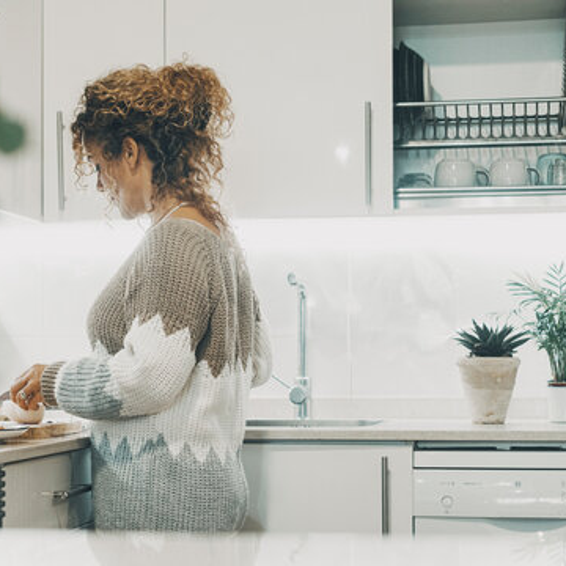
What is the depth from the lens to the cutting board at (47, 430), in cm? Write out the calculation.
Edges: (20, 436), (83, 427)
Physical span across the line of sight ≈ 13.2 cm
Span in the image = √((83 - 20)² + (436 - 427)²) = 64 px
Focal length ≈ 1060 px
Distance = focal length · physical span / span in the image = 1060 · 13.2 / 64 = 218.6 cm
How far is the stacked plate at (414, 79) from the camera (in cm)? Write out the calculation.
Edges: (408, 46), (408, 116)
Physical span across the line of sight ≈ 19.4 cm
Span in the image = 116 - 46 = 70 px
Distance = focal length · physical span / span in the image = 1060 · 19.4 / 70 = 293.8 cm
